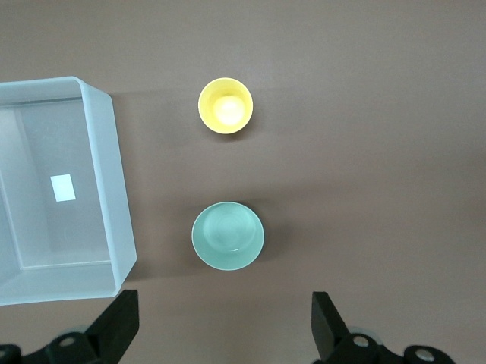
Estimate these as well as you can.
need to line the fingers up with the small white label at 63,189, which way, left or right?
left
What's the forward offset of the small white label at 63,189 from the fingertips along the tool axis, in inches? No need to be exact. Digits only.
13
